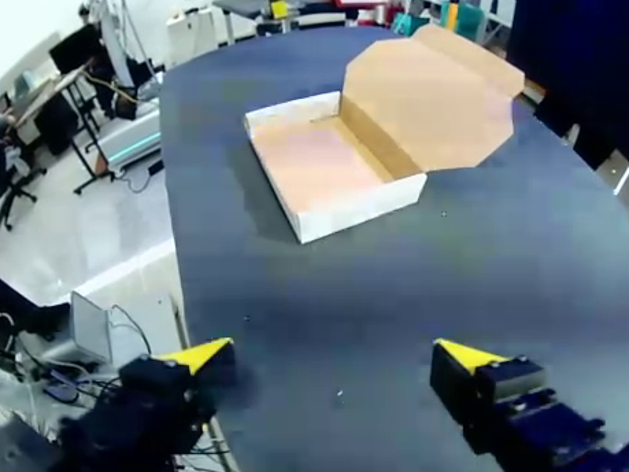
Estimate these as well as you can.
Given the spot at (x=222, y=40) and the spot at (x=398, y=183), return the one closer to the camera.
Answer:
the spot at (x=398, y=183)
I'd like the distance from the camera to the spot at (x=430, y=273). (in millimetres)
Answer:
260 mm
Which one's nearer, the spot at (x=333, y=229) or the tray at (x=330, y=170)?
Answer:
the spot at (x=333, y=229)
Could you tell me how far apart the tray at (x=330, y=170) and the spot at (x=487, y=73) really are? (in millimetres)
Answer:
233 mm
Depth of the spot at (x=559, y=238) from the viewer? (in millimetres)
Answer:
273 mm
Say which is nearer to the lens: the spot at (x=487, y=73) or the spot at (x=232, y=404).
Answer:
the spot at (x=232, y=404)
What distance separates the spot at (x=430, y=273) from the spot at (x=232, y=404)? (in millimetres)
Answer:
216 mm
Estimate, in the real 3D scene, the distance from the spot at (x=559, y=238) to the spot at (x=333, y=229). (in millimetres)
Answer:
300 mm
